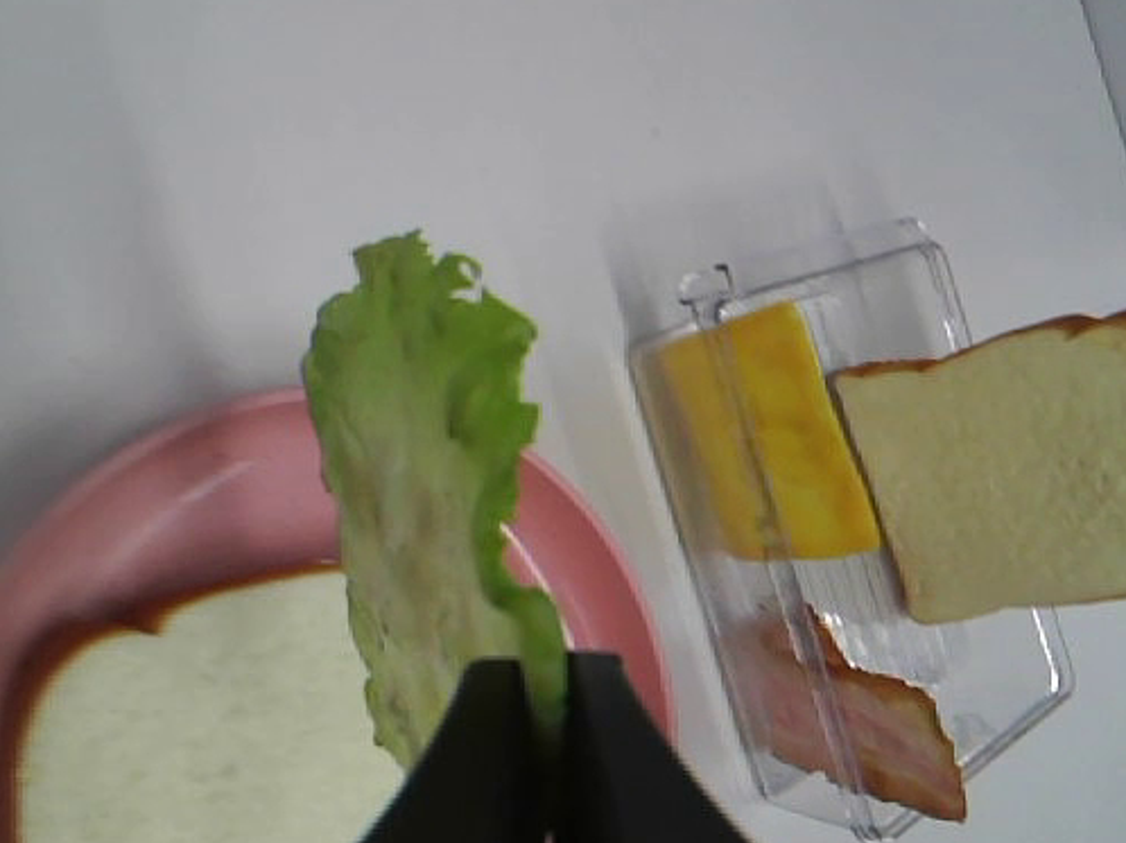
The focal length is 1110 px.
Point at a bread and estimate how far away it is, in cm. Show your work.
Pixel: (1072, 459)
Opposite edges: (1028, 329), (1092, 599)
Apparent size = √((1092 − 1028)² + (599 − 329)²) = 277 px
True size ≈ 10.0 cm
Distance from the camera = focal length × true size ÷ apparent size = 1110 × 10.0 ÷ 277 = 40.1 cm
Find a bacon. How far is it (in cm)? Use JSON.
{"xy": [903, 746], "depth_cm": 33.5}
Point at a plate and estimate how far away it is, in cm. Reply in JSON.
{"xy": [209, 502], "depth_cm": 29.6}
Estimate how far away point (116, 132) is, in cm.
31.0
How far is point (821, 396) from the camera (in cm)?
33.7
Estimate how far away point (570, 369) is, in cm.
38.6
